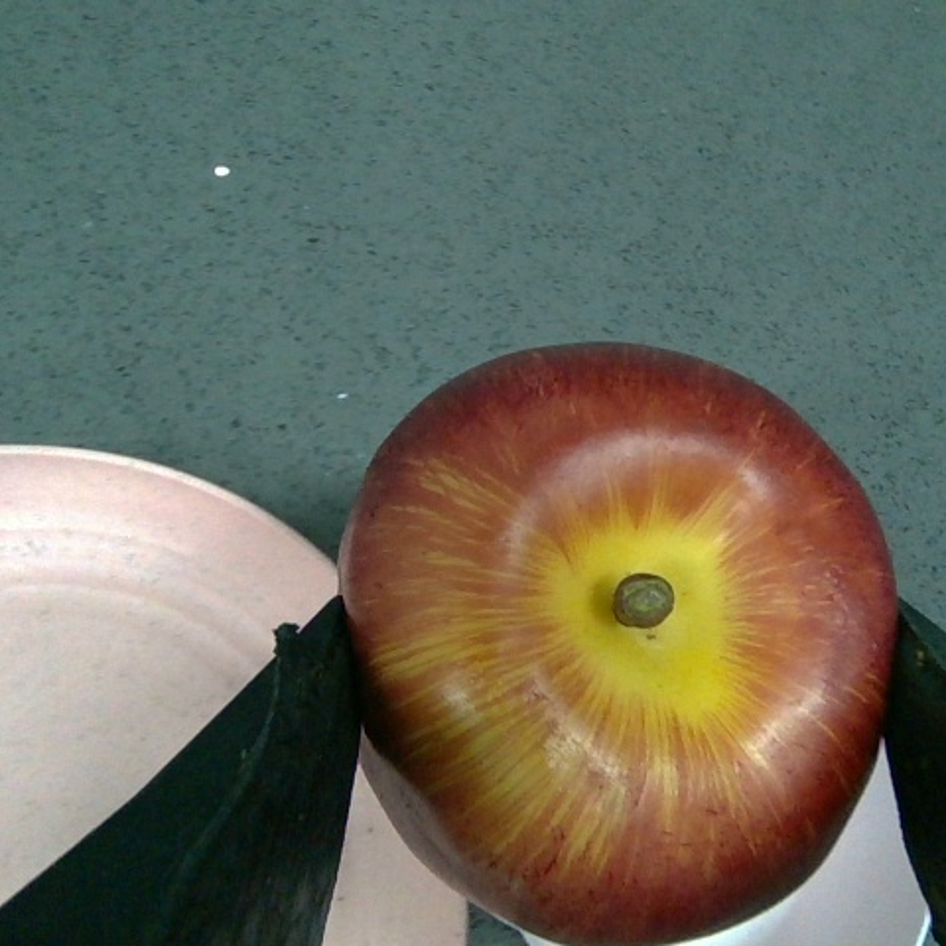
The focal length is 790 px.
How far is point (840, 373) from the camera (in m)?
0.32
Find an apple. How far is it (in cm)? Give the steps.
Location: (619, 592)
Opposite edges: (361, 674), (896, 609)
Apparent size = √((896 - 361)² + (674 - 609)²) = 539 px
Actual size ≈ 6.4 cm
Depth = focal length · actual size / apparent size = 790 · 6.4 / 539 = 9.4 cm
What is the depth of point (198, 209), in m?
0.29
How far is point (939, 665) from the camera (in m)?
0.09
